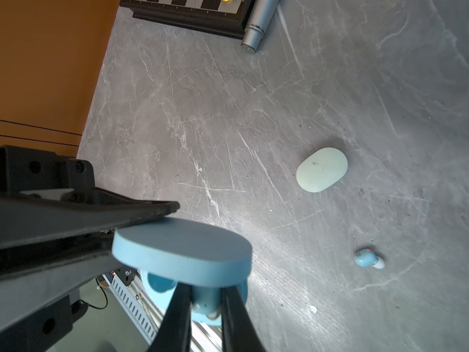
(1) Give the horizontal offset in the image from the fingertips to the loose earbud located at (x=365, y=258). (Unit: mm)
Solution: 184 mm right, approximately.
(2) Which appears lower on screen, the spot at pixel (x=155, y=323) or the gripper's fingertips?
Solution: The spot at pixel (x=155, y=323) is lower in the picture.
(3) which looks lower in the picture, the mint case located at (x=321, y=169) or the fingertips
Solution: In the picture, the fingertips appear lower than the mint case located at (x=321, y=169).
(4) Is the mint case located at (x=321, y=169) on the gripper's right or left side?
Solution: Right!
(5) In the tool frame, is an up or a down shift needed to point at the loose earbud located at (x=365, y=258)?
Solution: Go down.
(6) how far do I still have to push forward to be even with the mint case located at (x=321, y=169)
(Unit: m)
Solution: 0.150 m along the approach axis.
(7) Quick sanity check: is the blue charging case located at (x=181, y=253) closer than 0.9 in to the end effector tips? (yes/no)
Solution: No
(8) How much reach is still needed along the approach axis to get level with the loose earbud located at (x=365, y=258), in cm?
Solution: 9.5 cm along the approach axis.
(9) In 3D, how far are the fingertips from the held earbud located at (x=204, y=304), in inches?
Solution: Approximately 0.6 in.
